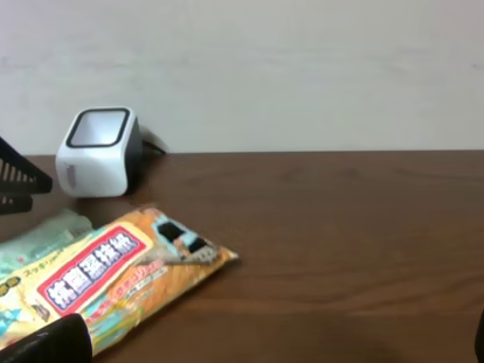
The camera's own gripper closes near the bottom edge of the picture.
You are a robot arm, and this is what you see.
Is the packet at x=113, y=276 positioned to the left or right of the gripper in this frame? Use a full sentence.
For alignment with the packet at x=113, y=276, the direction of travel is left.
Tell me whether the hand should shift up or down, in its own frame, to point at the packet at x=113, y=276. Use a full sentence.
For pointing at the packet at x=113, y=276, the required vertical shift in the gripper frame is down.
